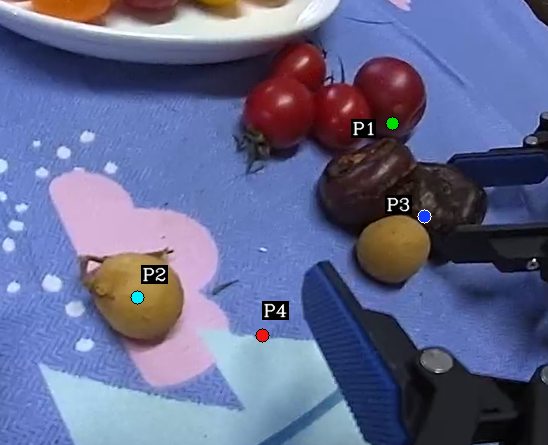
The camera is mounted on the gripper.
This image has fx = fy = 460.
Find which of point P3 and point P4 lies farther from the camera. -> Point P3.
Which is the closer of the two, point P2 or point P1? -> Point P2.
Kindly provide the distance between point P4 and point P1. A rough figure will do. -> 0.12 meters.
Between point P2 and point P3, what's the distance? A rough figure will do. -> 0.12 meters.
